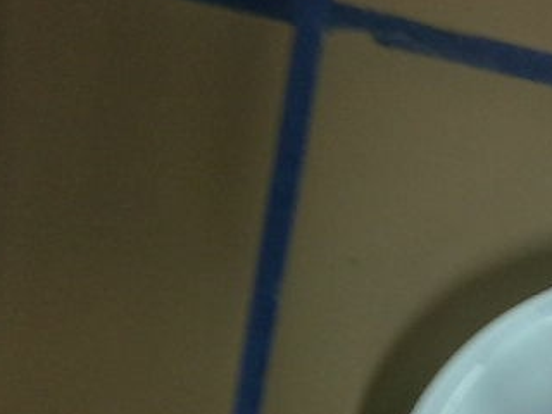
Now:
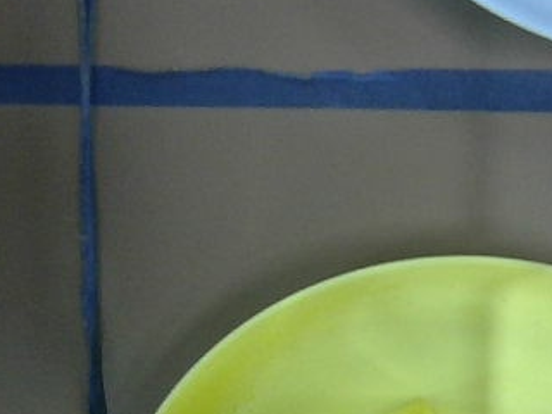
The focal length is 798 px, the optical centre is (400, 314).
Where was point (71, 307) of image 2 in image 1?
out of view
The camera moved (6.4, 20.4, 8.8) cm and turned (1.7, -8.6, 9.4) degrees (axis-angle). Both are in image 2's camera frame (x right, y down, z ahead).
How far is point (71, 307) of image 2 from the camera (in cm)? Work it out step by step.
In image 1: out of view, so can't triangulate
Depth by eye ≈ 21.9 cm
